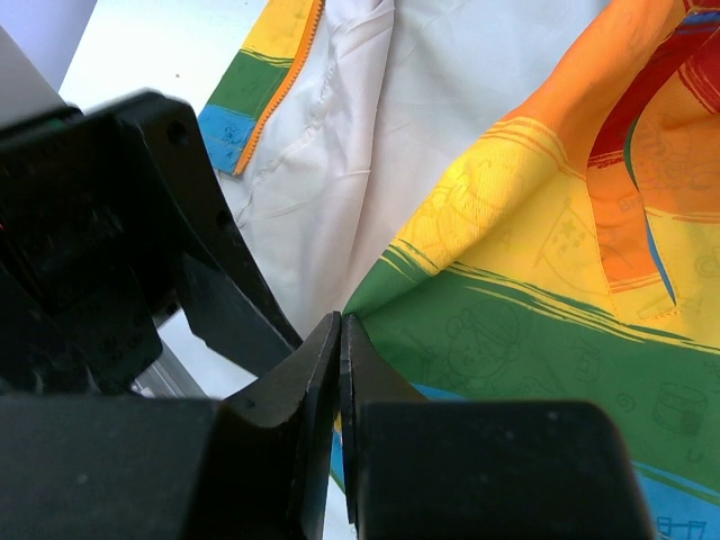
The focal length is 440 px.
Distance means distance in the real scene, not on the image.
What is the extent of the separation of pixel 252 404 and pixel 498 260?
147 mm

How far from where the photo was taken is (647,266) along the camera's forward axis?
209 mm

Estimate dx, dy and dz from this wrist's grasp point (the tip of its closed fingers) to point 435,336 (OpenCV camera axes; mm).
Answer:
(38, 9, 35)

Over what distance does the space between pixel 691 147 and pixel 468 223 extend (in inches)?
5.49

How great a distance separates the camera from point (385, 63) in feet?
0.94

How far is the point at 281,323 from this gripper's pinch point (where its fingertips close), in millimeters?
25

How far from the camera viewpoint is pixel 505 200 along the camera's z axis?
0.15 m

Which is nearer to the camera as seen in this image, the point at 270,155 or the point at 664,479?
the point at 664,479

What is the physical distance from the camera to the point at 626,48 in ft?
0.49

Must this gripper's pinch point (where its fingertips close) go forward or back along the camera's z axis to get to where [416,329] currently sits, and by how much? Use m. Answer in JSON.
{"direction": "forward", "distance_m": 0.032}

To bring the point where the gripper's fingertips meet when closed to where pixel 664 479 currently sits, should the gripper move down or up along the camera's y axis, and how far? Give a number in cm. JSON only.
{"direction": "down", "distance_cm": 6.6}

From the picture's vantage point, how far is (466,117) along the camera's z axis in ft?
0.84

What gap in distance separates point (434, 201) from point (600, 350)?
11.3cm

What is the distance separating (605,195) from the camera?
214 mm

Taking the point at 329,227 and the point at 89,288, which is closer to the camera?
the point at 89,288

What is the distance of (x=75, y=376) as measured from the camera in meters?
0.12

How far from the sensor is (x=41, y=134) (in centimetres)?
12.0

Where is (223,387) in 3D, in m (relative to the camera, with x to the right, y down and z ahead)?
(-0.106, 0.086, 0.340)

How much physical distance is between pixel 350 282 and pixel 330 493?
232 millimetres

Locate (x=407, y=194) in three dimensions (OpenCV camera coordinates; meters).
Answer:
(0.030, -0.052, 0.276)

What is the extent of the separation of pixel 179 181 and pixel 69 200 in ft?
0.10

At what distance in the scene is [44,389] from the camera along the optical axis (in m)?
0.11

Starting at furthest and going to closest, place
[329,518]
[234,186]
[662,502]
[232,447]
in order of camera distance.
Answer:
[234,186] → [662,502] → [329,518] → [232,447]

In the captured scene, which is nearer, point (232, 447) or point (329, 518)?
point (232, 447)

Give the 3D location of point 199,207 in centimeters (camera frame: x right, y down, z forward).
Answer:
(-5.5, -2.4, 14.9)

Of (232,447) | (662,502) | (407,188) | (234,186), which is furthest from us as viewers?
(234,186)

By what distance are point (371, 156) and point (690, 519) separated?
9.63 inches
